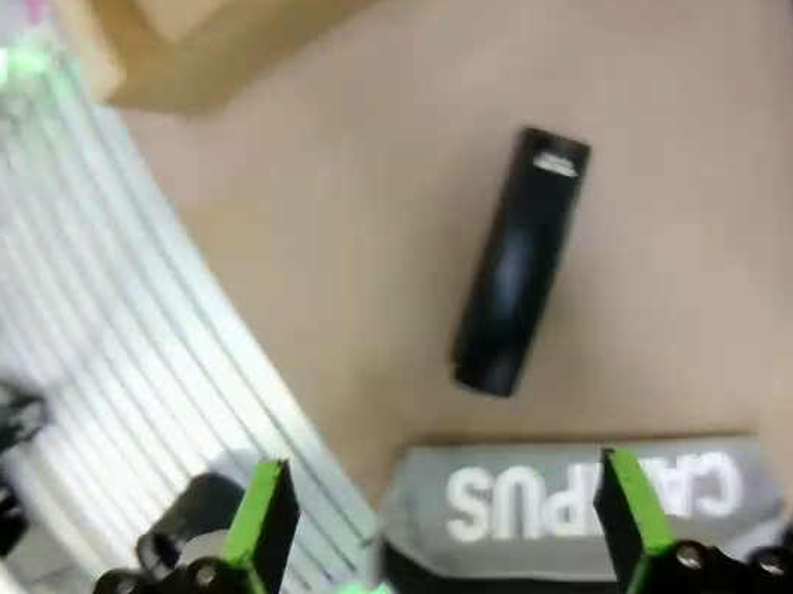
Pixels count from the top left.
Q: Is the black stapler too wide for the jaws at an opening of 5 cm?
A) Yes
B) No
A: B
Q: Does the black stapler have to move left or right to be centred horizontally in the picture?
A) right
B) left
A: B
